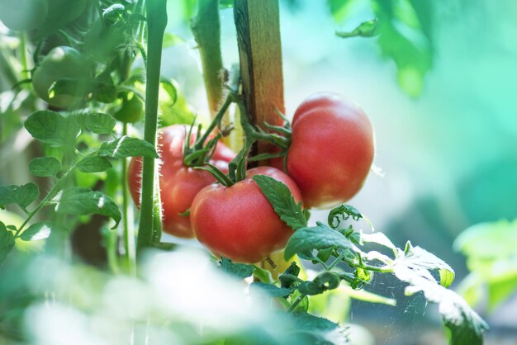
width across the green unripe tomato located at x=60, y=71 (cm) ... 5
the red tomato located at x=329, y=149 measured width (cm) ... 9
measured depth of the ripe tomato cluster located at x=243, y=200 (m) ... 0.66
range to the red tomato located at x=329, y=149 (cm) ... 71
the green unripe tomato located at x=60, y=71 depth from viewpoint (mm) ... 706
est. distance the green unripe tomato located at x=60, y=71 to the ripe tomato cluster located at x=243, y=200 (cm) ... 18
